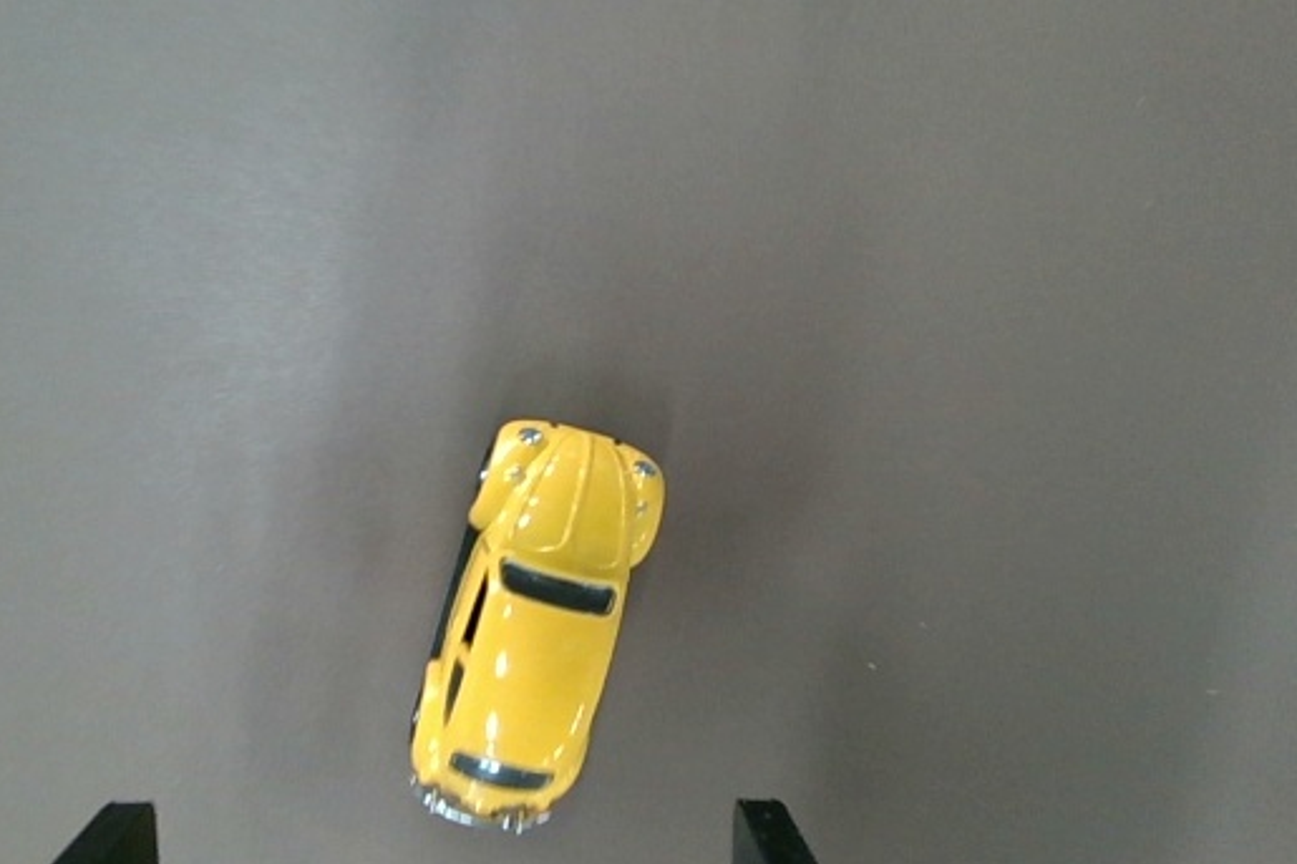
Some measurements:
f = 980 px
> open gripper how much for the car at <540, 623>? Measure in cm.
Around 4.2 cm
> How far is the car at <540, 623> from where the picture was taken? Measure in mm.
Around 221 mm
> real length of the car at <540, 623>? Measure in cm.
Around 9.7 cm
